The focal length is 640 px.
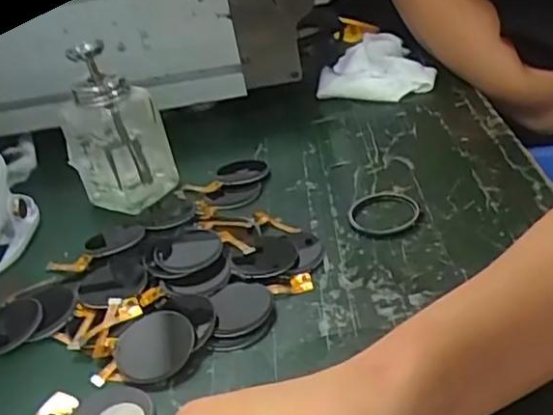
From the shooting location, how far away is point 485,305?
0.254 meters

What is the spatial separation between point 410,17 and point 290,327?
0.452 metres

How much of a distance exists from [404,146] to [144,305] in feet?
0.767

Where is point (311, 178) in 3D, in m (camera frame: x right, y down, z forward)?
(0.026, -0.022, 0.469)

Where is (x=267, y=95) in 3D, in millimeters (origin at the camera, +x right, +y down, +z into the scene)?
(-7, -97, 553)

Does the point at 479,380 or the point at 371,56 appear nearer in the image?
the point at 479,380

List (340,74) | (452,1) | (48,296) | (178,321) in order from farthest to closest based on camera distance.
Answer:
1. (452,1)
2. (340,74)
3. (48,296)
4. (178,321)

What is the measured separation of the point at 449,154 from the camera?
1.537 feet

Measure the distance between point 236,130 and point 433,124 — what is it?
16.7 cm

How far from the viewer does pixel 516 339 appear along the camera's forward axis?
25.3cm

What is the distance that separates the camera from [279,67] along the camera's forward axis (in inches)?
26.56

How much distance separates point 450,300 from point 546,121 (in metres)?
0.343

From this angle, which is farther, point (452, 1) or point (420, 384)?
point (452, 1)

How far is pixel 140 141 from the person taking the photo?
48.0 cm

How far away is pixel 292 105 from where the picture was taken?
1.829 feet

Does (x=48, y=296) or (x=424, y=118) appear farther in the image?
(x=424, y=118)

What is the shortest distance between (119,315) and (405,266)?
0.164 meters

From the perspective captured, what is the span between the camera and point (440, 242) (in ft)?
1.256

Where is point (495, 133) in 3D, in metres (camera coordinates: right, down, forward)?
(0.168, -0.057, 0.481)

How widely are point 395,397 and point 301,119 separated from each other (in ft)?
1.203

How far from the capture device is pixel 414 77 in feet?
1.868

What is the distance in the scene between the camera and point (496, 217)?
395 millimetres

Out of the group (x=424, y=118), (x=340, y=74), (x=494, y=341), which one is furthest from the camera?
(x=340, y=74)
